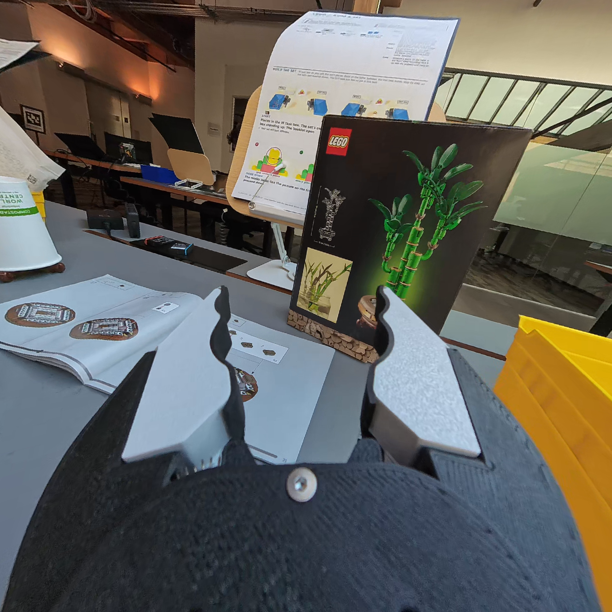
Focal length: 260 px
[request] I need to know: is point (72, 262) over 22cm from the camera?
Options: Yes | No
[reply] Yes
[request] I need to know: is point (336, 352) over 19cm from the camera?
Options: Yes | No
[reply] Yes
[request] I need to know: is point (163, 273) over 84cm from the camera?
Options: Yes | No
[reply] No
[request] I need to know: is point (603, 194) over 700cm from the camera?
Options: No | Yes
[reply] No
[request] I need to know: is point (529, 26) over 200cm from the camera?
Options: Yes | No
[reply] Yes
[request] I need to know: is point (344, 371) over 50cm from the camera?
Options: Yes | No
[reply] No
